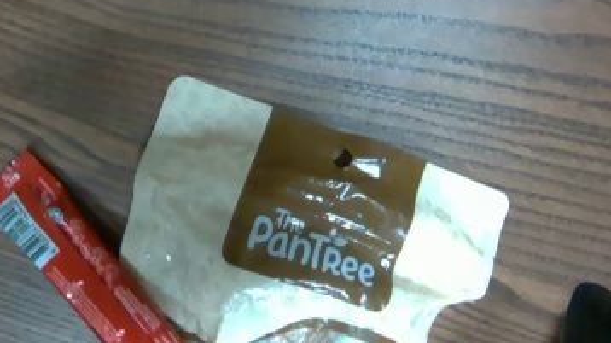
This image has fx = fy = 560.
Where along the depth axis is the Pantree pouch near [330, 220], counting from the camera?
8.9 in.
Determine the distance from the red stick pack near [82, 280] to the Pantree pouch near [330, 220].
4.1 in.
Find the depth of pixel [58, 314].
9.7 in.
How far does the red stick pack near [82, 280] lie from the point of view of this shot?
8.9 in.
